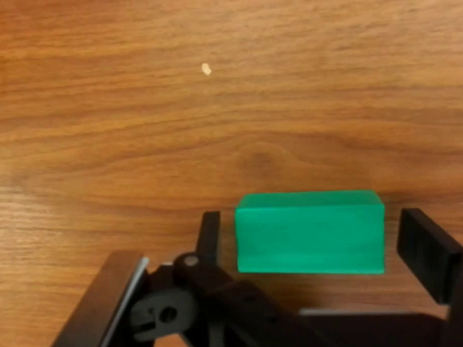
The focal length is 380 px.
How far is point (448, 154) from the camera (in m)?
0.168
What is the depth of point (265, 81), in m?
0.177
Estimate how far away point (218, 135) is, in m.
0.185
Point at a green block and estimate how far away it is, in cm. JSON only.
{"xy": [312, 232], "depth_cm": 15.5}
